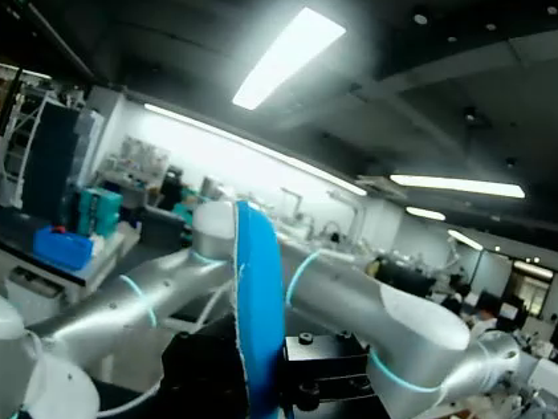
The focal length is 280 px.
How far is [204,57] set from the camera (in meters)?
4.330

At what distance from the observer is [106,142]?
19.024 feet

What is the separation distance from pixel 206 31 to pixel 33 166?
3206mm

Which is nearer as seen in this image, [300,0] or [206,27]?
[300,0]

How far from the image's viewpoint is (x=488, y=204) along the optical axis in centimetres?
483.7

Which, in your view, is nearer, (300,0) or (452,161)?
(300,0)

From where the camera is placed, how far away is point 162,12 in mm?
2985

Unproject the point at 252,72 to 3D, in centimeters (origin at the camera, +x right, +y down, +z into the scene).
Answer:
(-24.5, -132.2, 246.3)

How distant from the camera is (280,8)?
2404mm

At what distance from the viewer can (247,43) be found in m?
3.512

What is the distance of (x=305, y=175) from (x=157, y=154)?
368.6 centimetres

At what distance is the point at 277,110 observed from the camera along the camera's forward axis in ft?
18.570

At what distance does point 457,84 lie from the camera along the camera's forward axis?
8.385 feet

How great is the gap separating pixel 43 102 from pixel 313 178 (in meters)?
5.948

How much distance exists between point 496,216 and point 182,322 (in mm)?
6294

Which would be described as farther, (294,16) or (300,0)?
(300,0)

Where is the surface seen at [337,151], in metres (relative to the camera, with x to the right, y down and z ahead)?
(1.420, -1.397, 6.616)

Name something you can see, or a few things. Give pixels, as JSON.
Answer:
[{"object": "insole", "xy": [259, 362]}]
